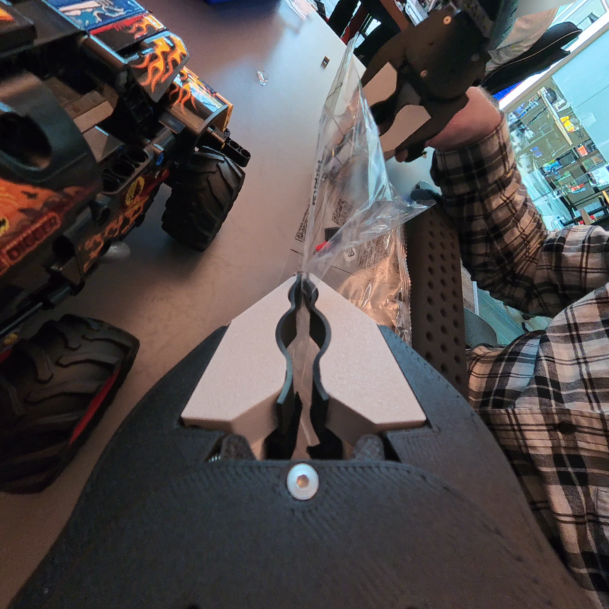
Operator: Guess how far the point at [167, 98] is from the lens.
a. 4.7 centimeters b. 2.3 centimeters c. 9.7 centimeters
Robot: c
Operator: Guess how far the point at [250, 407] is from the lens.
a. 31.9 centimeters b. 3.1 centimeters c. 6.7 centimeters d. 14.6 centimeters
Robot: c
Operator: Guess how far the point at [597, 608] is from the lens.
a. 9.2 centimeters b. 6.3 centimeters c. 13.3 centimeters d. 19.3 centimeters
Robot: d
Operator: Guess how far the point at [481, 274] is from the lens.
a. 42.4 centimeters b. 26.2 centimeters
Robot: a
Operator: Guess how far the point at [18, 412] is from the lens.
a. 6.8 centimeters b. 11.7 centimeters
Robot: a
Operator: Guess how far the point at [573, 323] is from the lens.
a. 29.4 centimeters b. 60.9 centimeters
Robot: a
